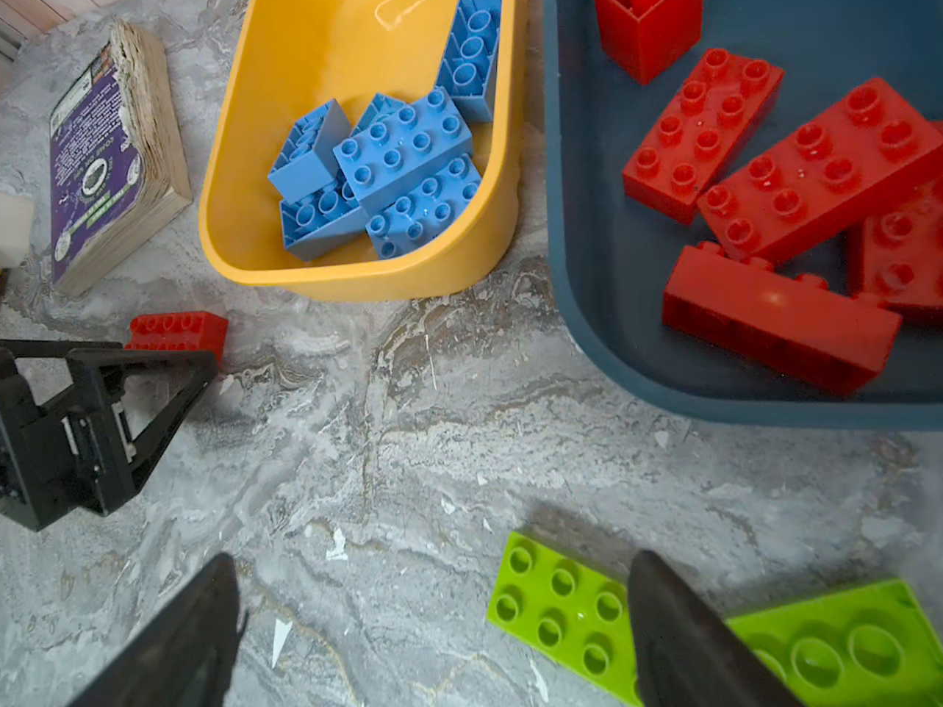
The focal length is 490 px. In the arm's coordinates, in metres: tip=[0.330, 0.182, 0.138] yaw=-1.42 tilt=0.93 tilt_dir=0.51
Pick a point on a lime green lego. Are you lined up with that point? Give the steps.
Lime green lego: pixel (855, 651)
Spot straight below the gripper: (549, 544)
Offset right in the picture ≈ 0.087 m
Offset up in the picture ≈ -0.026 m
Picture right, in the arm's axes = (cos(yaw), sin(yaw)) = (cos(-1.42), sin(-1.42)) = (0.150, -0.989)
Picture up, in the arm's axes = (-sin(yaw), cos(yaw)) = (0.989, 0.150)
Move = offset right × picture right + offset up × picture up = 0.087 × (0.150, -0.989) + (-0.026) × (0.989, 0.150) = (-0.013, -0.090) m
Goal = tip + move = (0.330, 0.182) + (-0.013, -0.090) = (0.317, 0.092) m
Distance to move = √((-0.013)² + (-0.090)²) = 0.091 m
Lined up (within 0.02 m)? 0.091 ≥ 0.02, so no
